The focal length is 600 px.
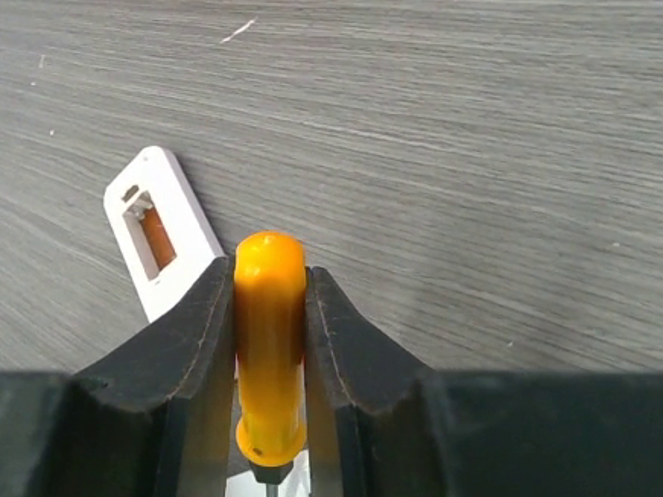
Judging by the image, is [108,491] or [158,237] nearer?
[108,491]

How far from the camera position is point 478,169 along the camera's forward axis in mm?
236

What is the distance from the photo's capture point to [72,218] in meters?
0.354

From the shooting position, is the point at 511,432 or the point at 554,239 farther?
the point at 554,239

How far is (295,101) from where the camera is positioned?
0.287 m

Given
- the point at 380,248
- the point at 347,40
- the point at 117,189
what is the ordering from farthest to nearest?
the point at 117,189
the point at 347,40
the point at 380,248

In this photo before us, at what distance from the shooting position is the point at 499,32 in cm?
24.3

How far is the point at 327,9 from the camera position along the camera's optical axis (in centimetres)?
28.8

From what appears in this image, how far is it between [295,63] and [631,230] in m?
0.169

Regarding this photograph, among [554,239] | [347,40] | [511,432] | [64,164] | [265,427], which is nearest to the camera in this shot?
[511,432]

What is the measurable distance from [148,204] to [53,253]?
96 millimetres

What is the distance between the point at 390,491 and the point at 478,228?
0.646 feet

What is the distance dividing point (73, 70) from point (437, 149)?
10.70 inches

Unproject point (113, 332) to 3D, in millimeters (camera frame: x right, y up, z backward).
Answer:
(-118, -45, -316)

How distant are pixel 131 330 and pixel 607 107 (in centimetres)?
24.3

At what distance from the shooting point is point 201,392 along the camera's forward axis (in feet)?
0.234

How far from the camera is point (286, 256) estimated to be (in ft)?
0.411

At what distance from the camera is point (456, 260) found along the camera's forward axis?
233mm

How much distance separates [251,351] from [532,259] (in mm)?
125

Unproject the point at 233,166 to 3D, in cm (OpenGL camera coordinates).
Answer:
(-5.0, 4.2, -29.8)

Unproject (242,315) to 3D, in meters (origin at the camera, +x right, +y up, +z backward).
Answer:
(-0.020, -0.014, -0.130)

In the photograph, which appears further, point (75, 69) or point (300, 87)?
point (75, 69)

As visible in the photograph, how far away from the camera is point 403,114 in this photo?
25.7 centimetres
